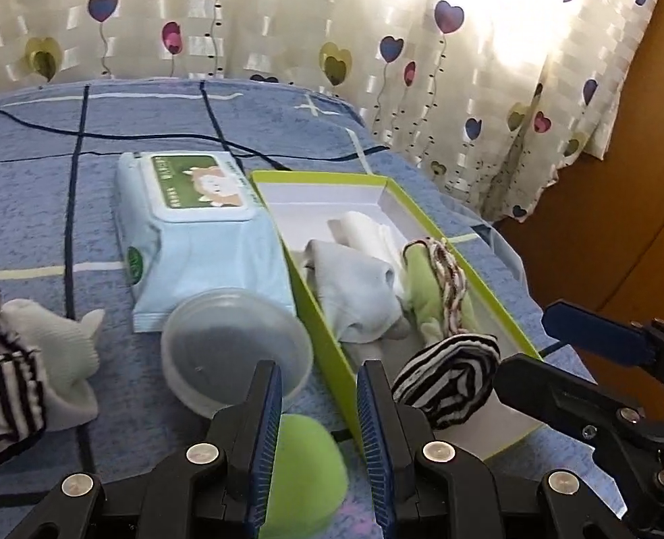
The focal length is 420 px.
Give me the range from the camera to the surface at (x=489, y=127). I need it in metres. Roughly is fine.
Roughly 0.83 metres

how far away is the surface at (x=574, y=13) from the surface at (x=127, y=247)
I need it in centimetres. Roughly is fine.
Roughly 96 centimetres

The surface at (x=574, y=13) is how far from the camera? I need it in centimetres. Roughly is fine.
Roughly 67 centimetres

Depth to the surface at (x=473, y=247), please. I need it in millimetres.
Roughly 434 millimetres

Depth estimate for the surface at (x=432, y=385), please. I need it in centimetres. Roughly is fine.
Roughly 23 centimetres

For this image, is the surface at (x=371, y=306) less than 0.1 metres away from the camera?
No

